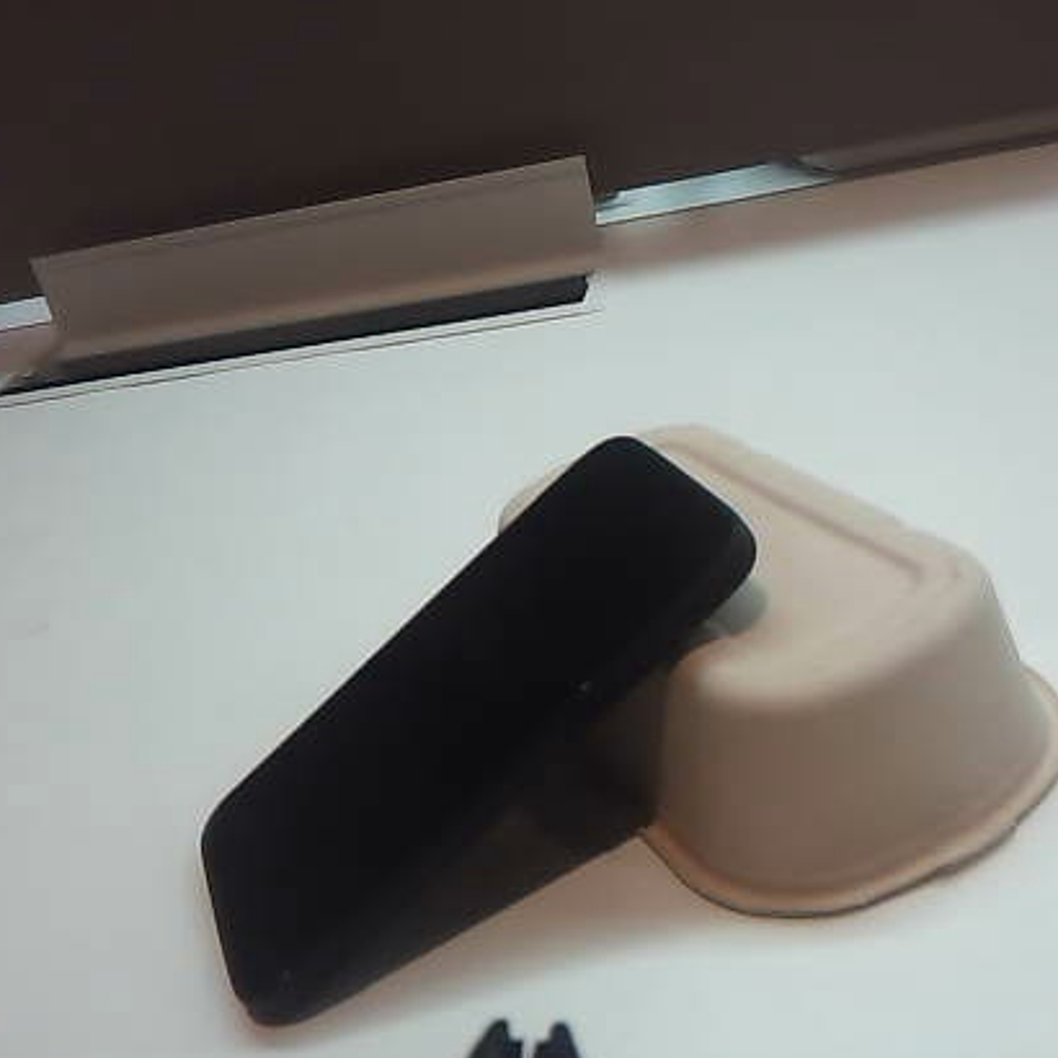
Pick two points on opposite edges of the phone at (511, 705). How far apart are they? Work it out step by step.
Actual span ≈ 16.4 cm
Endpoints: (230, 978), (721, 502)
Apparent span = √((721 - 230)² + (978 - 502)²) = 684 px
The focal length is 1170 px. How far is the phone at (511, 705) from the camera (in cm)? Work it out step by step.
Depth = focal length × actual span / apparent span = 1170 × 16.4 / 684 = 28.1 cm
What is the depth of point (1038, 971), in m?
0.248
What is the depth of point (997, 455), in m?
0.425
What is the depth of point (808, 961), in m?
0.262
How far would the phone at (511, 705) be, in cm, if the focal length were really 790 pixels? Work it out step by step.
Depth = focal length × actual span / apparent span = 790 × 16.4 / 684 = 18.9 cm
